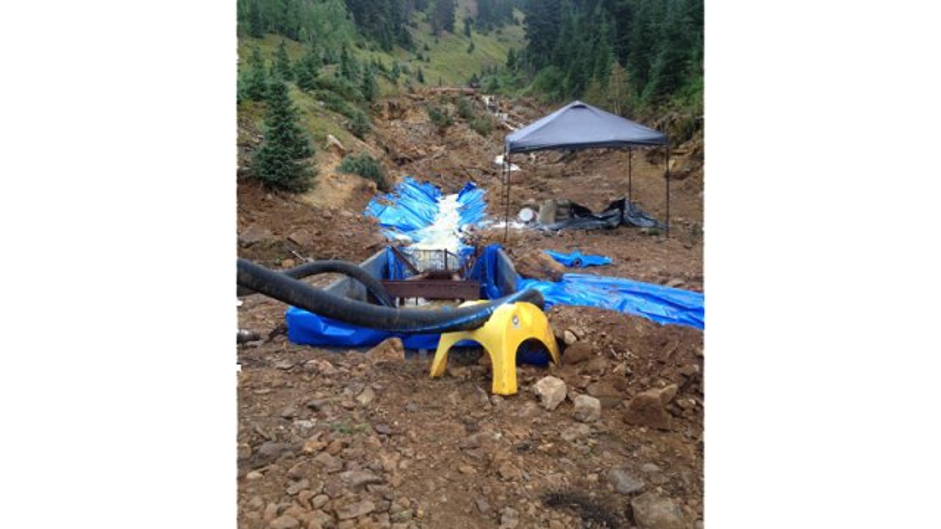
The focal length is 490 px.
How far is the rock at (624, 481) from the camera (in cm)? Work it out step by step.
Endpoints: (609, 471), (641, 491)
Real span ≈ 12.9 cm
Span in pixels = sqrt((641 - 609)^2 + (491 - 471)^2) = 38 px
Depth = focal length * real span / span in pixels = 490 * 12.9 / 38 = 166.3 cm
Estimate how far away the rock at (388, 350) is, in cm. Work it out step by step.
Endpoints: (366, 356), (405, 353)
Real span ≈ 22.5 cm
Span in pixels = sqrt((405 - 366)^2 + (356 - 353)^2) = 39 px
Depth = focal length * real span / span in pixels = 490 * 22.5 / 39 = 282.7 cm
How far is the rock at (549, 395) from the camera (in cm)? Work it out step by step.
Endpoints: (540, 378), (556, 408)
Real span ≈ 15.1 cm
Span in pixels = sqrt((556 - 540)^2 + (408 - 378)^2) = 34 px
Depth = focal length * real span / span in pixels = 490 * 15.1 / 34 = 217.6 cm
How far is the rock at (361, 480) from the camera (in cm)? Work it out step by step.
Endpoints: (342, 480), (382, 478)
Real span ≈ 12.6 cm
Span in pixels = sqrt((382 - 342)^2 + (480 - 478)^2) = 40 px
Depth = focal length * real span / span in pixels = 490 * 12.6 / 40 = 154.3 cm
